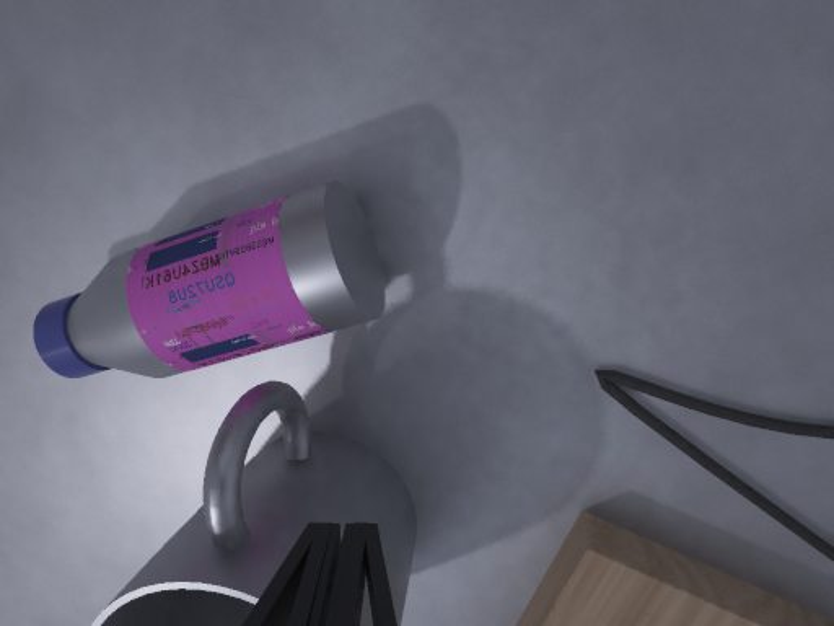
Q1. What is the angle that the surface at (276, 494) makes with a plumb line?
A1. Approximately 2°.

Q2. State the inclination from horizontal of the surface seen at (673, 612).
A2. Approximately 0°.

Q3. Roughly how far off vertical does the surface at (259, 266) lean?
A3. Approximately 76°.

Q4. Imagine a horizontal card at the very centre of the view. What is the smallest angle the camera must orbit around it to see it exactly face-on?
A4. Approximately 19°.

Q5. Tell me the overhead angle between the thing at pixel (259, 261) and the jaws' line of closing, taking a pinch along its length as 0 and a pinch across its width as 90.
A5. Approximately 19°.

